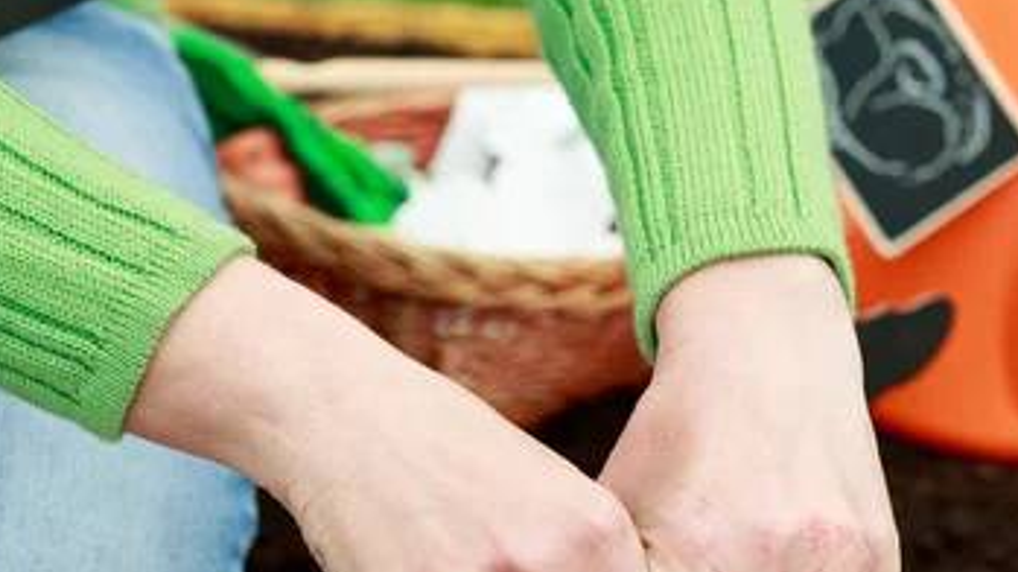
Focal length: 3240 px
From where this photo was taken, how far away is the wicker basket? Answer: 4.8 feet
